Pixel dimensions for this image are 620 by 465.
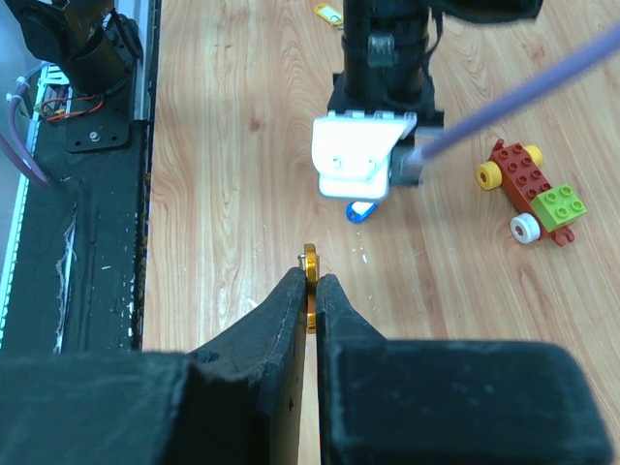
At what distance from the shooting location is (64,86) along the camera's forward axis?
510 millimetres

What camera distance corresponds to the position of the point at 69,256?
417 mm

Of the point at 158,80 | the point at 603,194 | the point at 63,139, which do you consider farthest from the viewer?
the point at 158,80

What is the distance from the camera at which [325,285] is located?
0.423 feet

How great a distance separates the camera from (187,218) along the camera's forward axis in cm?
42.9

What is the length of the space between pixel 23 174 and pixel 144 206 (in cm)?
13.9

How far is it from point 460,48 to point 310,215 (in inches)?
11.35

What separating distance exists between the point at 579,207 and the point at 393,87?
8.27 inches

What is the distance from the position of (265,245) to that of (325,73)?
229mm

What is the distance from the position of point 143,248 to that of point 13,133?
0.215 metres

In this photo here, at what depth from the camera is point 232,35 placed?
533mm

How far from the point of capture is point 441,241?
400 mm

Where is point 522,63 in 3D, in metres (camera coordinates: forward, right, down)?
(0.483, 0.255, -0.203)

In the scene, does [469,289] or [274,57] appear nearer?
[469,289]

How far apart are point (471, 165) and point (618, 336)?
0.208m

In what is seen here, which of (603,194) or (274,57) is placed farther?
(274,57)

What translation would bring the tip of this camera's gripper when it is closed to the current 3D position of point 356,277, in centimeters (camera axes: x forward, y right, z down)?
(24.2, 4.3, 2.5)

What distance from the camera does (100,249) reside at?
0.421 metres

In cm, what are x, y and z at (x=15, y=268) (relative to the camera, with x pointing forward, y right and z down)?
(41.6, -28.7, 3.6)

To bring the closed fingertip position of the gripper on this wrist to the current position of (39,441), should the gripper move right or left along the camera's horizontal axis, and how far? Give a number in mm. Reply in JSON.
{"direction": "left", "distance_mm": 21}

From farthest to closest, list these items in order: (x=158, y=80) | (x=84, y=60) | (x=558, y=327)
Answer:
(x=158, y=80) > (x=84, y=60) > (x=558, y=327)

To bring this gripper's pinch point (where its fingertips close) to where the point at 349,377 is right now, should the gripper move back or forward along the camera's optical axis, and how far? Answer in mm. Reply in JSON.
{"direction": "back", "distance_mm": 117}

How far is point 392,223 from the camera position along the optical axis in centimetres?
41.1

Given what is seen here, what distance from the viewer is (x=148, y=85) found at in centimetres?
50.7

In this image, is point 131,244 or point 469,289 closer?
point 469,289

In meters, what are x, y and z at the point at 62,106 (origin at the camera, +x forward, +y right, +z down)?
(0.496, -0.290, -0.148)

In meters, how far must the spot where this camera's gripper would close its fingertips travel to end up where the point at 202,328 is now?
0.262
